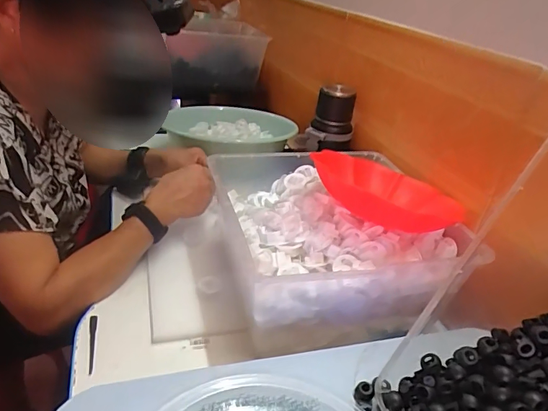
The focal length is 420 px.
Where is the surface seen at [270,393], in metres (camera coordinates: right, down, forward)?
(-0.003, 0.173, 0.389)

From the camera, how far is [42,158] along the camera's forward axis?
2.111 ft

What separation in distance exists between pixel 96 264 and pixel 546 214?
540 millimetres

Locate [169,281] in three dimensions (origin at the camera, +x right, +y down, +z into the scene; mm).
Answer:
(-150, 109, 610)

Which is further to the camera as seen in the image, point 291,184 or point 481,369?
point 291,184

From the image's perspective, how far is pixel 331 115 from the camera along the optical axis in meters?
0.764

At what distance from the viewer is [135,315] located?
1.835ft

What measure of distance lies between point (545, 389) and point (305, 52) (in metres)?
0.879

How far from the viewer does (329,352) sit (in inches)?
17.62

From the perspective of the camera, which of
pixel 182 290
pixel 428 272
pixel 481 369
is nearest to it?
pixel 481 369

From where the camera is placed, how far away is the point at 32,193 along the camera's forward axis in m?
0.548

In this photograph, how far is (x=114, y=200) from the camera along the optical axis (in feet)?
2.771

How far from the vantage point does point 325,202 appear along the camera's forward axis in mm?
553

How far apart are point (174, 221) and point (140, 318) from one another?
0.169m

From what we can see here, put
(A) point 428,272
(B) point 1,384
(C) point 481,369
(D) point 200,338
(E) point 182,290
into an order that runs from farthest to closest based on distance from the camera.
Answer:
(B) point 1,384, (E) point 182,290, (D) point 200,338, (A) point 428,272, (C) point 481,369

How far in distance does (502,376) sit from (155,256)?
47.8 centimetres

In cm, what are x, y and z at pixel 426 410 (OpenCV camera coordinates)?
(13.0, 17.5, 36.1)

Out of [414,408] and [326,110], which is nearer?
[414,408]

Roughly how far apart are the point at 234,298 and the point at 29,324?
266mm

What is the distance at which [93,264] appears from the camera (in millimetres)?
570

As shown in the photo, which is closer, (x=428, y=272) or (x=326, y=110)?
(x=428, y=272)

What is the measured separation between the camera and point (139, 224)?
603 millimetres

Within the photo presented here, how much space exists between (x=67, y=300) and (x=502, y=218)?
541 mm
